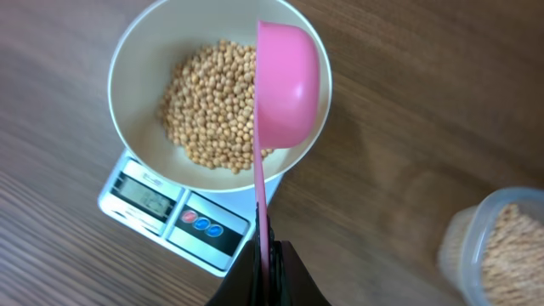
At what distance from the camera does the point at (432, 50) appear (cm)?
32.7 cm

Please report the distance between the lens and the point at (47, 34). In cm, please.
32.3 cm

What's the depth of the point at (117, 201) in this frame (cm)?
27.4 cm

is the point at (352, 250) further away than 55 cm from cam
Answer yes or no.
no

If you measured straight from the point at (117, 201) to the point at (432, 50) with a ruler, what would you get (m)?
0.390 m

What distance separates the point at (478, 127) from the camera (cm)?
31.0 cm

